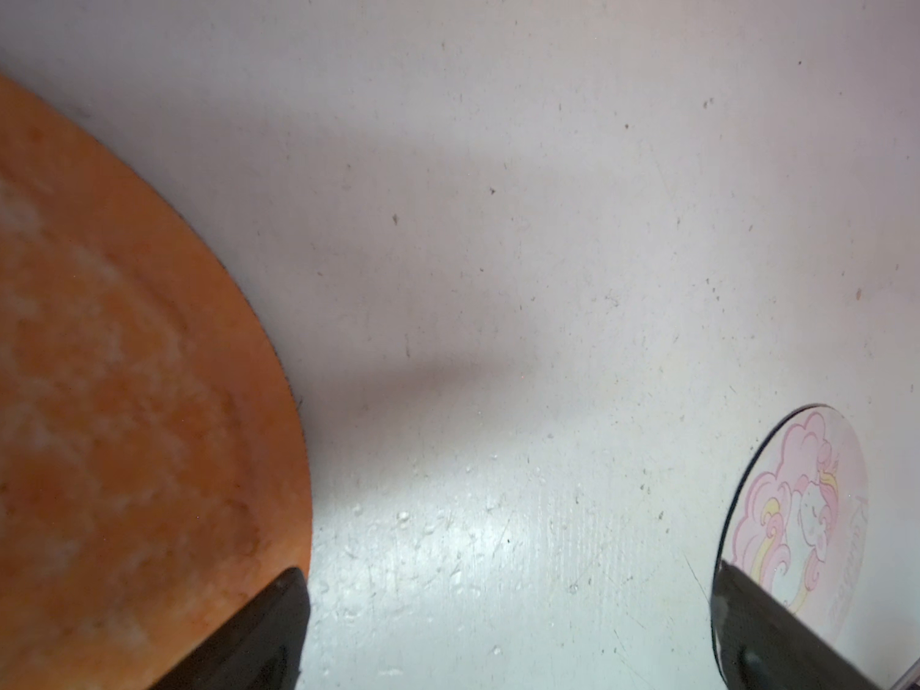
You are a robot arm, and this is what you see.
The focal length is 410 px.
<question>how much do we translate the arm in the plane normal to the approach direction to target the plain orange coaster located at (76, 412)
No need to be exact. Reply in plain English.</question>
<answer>9 cm to the left and 4 cm up, then it's aligned.</answer>
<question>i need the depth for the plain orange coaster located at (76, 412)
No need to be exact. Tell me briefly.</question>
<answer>Around 9 cm.</answer>
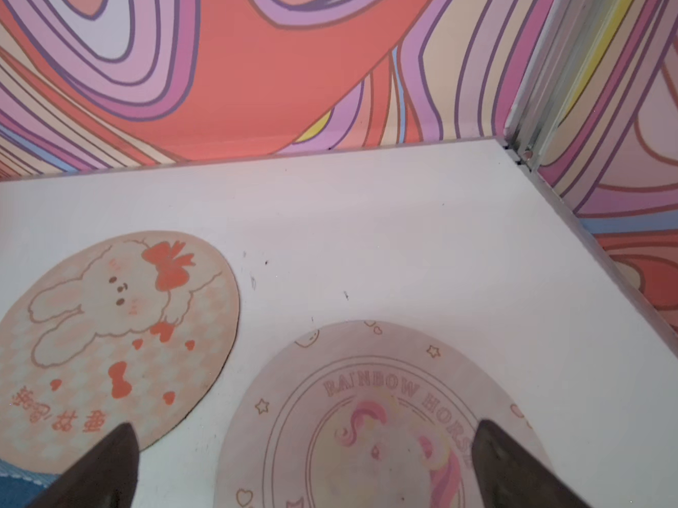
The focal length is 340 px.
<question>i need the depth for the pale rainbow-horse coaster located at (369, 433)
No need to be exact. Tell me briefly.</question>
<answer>Around 20 cm.</answer>
